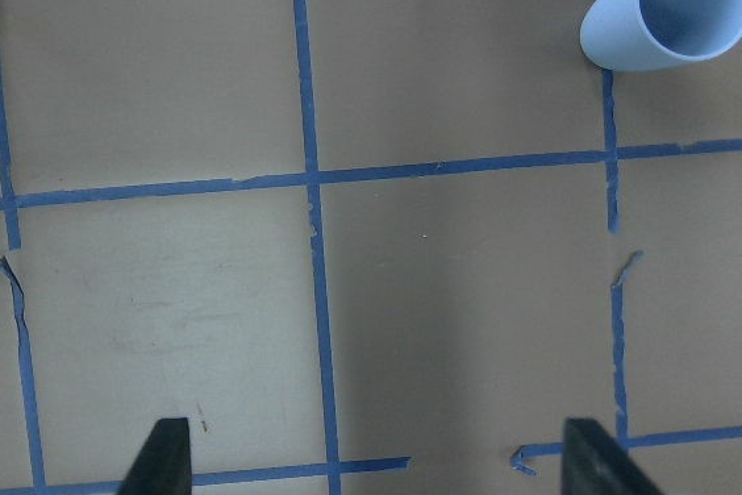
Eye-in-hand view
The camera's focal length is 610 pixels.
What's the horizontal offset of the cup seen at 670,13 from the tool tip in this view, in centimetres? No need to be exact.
24 to the right

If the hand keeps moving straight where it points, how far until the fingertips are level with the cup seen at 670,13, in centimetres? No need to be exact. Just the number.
32

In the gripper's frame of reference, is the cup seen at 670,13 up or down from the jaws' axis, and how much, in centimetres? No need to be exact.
17 up

